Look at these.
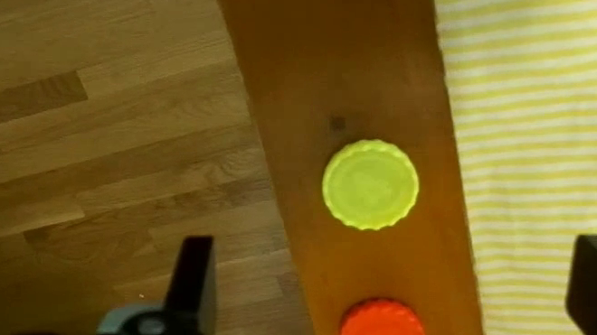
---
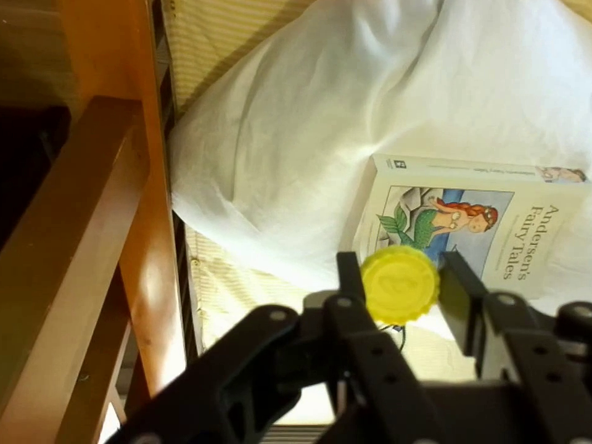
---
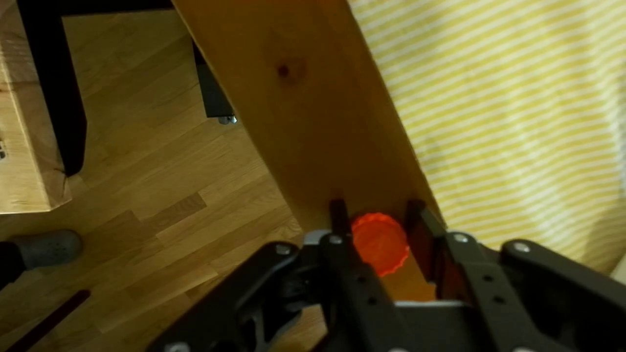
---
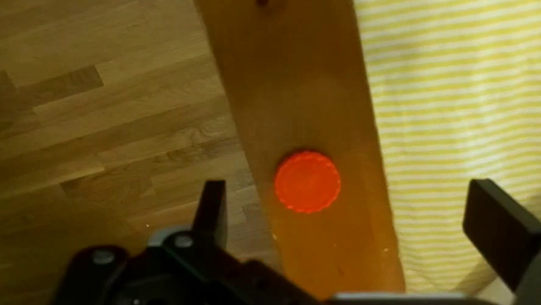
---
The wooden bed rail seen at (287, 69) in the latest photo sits 19.7 cm from the camera.
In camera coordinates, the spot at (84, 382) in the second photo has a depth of 55.0 cm.
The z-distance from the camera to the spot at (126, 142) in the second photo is 35.7 cm.
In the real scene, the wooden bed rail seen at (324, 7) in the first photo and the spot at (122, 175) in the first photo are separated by 109.7 cm, point to point.
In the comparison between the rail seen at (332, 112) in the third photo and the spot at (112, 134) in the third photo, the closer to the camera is the rail seen at (332, 112) in the third photo.
